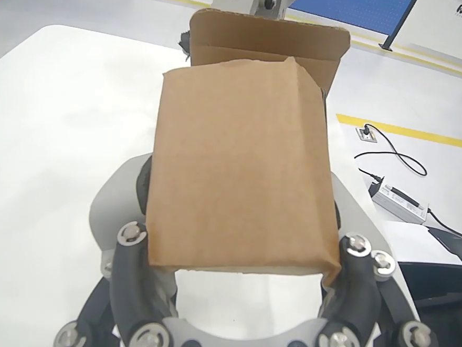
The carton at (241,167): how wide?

approximately 69 mm

